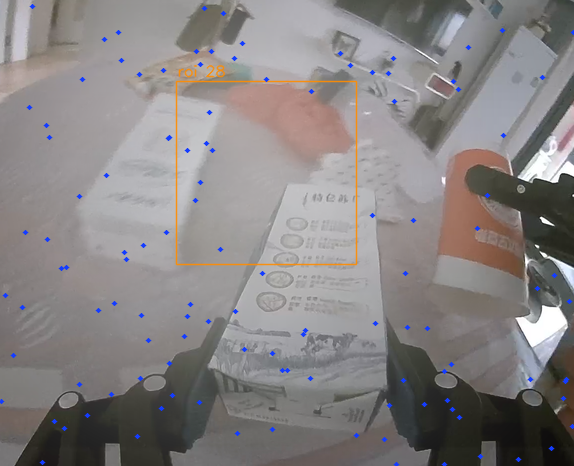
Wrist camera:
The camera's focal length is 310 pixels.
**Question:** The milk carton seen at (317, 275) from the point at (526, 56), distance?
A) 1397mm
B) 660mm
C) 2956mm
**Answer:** C

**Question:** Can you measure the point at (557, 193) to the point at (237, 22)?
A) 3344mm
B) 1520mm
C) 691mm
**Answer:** B

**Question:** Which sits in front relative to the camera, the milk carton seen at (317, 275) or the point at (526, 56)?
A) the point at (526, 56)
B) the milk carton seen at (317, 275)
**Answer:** B

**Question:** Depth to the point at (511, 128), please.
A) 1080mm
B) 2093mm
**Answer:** B

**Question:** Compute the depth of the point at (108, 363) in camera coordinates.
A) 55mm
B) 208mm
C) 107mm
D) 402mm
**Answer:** C

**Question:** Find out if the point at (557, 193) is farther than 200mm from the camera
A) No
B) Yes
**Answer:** A

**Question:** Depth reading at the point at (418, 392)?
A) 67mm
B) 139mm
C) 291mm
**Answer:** A

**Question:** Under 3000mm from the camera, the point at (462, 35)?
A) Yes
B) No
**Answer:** A

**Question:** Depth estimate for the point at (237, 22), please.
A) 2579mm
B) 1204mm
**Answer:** B

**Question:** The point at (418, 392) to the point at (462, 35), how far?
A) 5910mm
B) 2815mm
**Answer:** B

